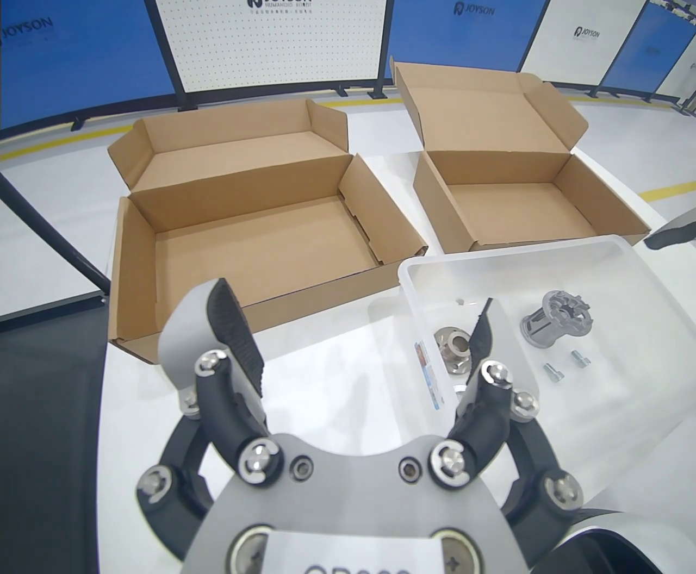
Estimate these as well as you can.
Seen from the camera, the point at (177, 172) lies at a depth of 382 millimeters.
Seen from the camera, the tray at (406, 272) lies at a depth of 253 millimeters.
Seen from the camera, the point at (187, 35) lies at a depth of 1340 millimeters.
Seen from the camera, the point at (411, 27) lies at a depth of 1672 millimeters.
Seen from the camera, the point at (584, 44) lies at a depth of 2019 millimeters.
